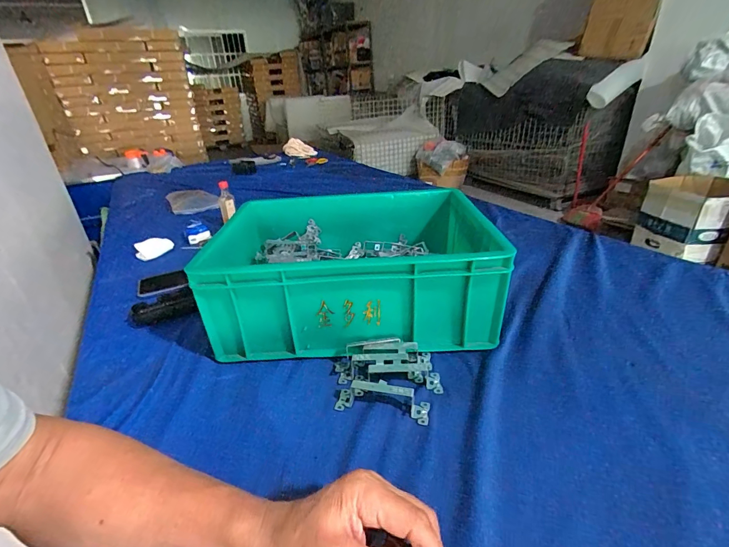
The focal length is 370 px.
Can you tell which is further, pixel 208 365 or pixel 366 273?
pixel 208 365

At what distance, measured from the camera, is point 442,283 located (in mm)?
467

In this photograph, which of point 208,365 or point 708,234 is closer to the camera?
point 208,365

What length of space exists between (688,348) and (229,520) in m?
0.57

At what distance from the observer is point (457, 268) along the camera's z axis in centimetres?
44.8

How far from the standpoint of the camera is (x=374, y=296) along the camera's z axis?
0.46m

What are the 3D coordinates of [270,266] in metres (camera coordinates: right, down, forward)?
(-0.110, -0.008, 0.427)

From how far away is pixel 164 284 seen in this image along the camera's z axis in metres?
0.69

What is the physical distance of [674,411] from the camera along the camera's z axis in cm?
39.7

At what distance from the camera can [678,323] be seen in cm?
52.4

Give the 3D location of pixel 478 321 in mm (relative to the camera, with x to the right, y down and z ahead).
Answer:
(150, 63, 488)

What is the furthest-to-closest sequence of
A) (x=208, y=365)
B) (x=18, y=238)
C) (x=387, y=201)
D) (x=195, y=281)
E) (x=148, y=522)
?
(x=18, y=238) > (x=387, y=201) > (x=208, y=365) > (x=195, y=281) > (x=148, y=522)

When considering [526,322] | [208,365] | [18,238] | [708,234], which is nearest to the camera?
[208,365]

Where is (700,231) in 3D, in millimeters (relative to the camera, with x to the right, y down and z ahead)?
(1528, -191, 1705)

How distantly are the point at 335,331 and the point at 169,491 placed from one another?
0.843 ft

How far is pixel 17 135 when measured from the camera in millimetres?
1071

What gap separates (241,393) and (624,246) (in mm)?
753

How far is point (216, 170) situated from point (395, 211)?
1164mm

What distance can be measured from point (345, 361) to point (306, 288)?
117 millimetres

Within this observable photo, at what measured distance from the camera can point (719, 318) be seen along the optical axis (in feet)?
1.76

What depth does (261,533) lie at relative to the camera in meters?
0.25

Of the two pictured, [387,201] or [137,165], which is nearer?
[387,201]

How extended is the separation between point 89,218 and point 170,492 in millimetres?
1613
